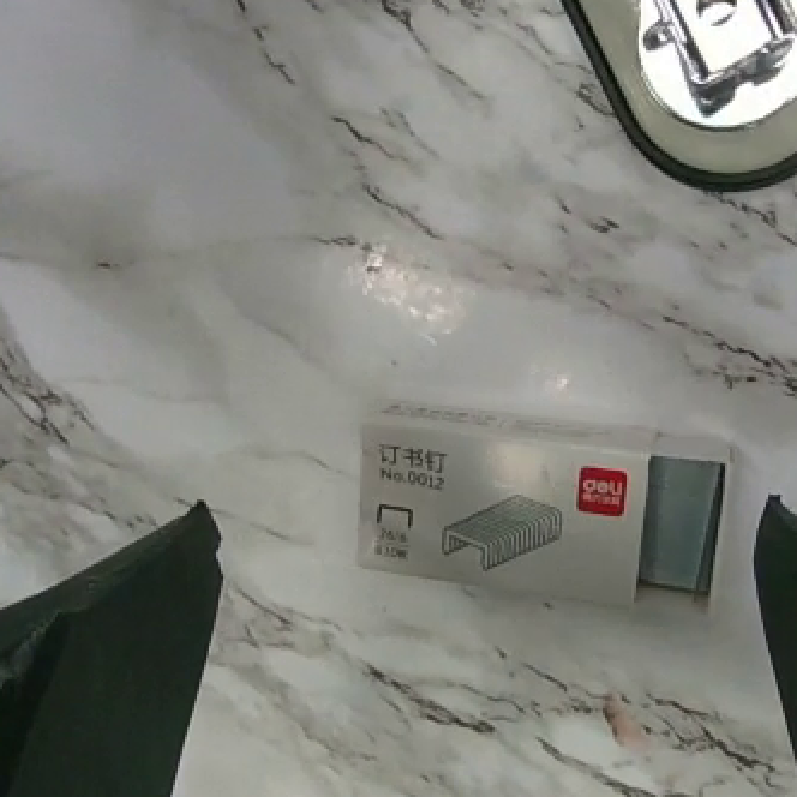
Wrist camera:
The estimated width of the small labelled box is 3.3 centimetres.
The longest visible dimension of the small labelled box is 6.7 centimetres.
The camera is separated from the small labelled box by 17.2 centimetres.
